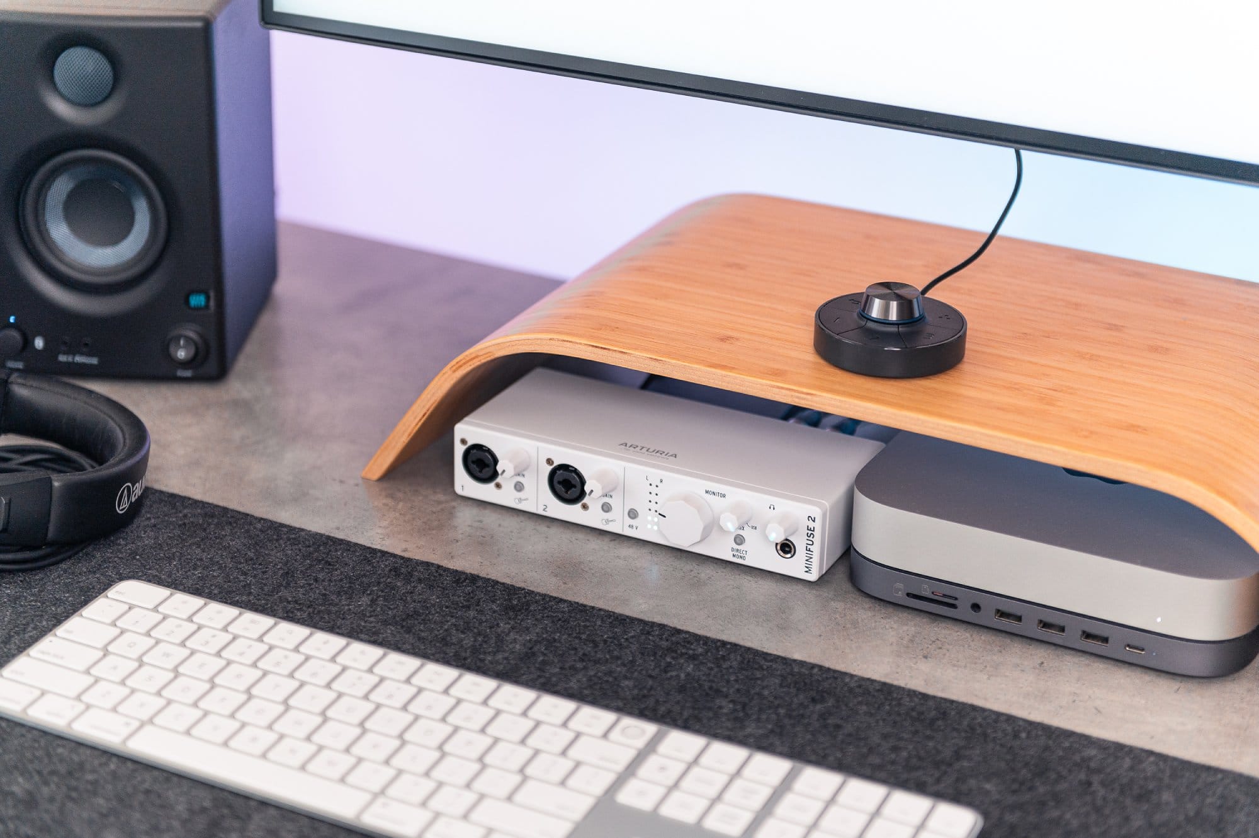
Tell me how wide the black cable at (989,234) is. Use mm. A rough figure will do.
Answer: approx. 4 millimetres
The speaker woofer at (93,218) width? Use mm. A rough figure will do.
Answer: approx. 81 millimetres
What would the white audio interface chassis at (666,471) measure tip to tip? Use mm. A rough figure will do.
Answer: approx. 198 millimetres
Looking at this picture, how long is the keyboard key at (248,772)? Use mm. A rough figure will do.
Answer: approx. 98 millimetres
